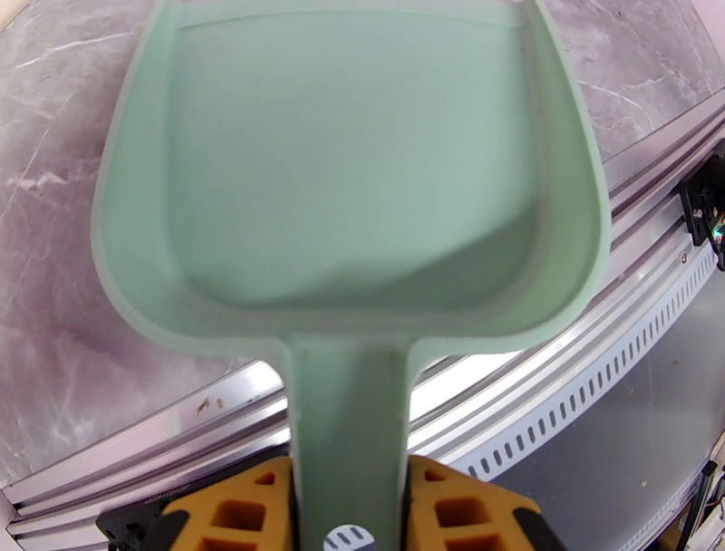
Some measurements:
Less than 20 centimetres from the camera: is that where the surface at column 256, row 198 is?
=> Yes.
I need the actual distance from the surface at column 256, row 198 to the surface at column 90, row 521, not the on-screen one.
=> About 33.2 centimetres.
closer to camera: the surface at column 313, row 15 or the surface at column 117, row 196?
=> The surface at column 117, row 196.
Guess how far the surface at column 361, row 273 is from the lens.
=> About 11.0 centimetres.
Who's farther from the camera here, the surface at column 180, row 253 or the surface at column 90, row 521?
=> The surface at column 90, row 521.
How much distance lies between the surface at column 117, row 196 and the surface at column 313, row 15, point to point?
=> About 9.0 centimetres.
